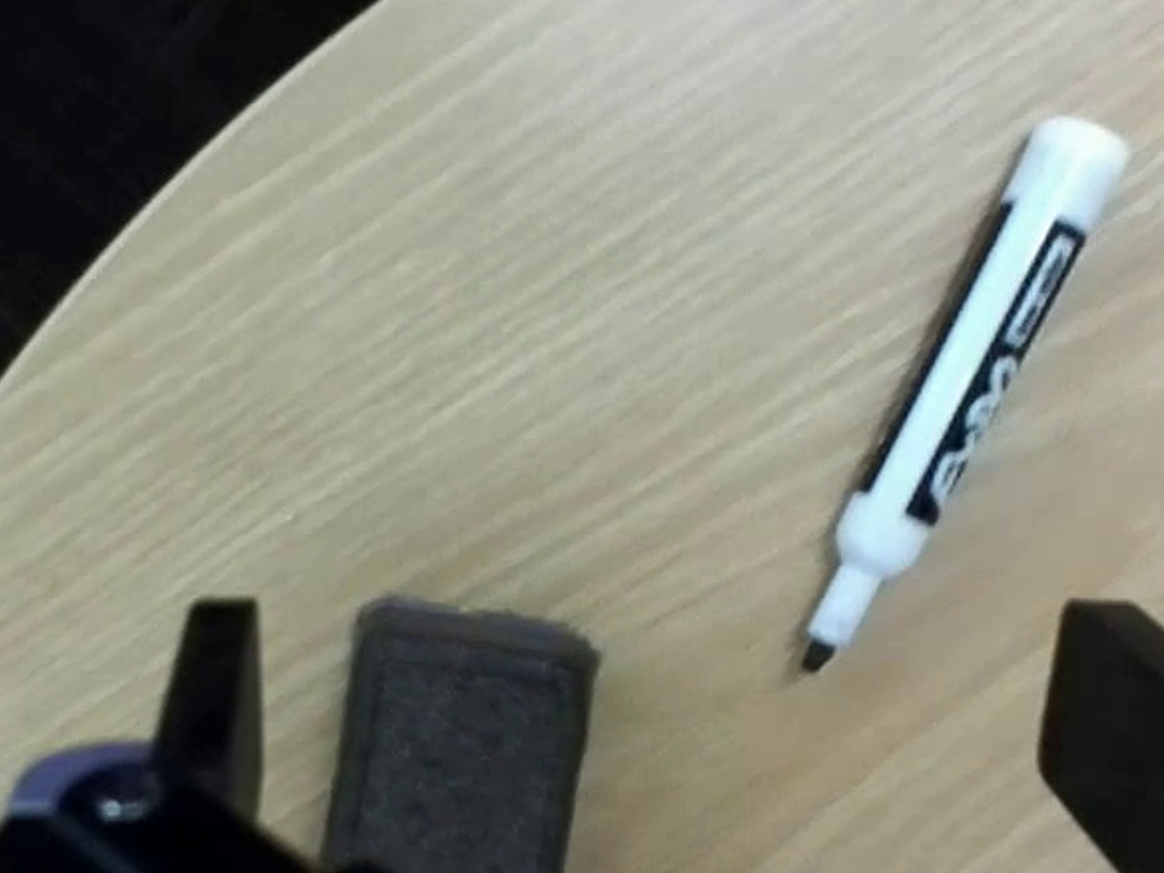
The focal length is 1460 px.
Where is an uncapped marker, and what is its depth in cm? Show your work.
Location: (965, 367)
Opposite edges: (823, 664), (1091, 121)
Span in the image = √((1091 - 823)² + (664 - 121)²) = 606 px
Physical span ≈ 11.8 cm
Distance from the camera = focal length · physical span / span in the image = 1460 · 11.8 / 606 = 28.4 cm
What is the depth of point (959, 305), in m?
0.289
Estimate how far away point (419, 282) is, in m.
0.308
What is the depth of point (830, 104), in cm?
29.9
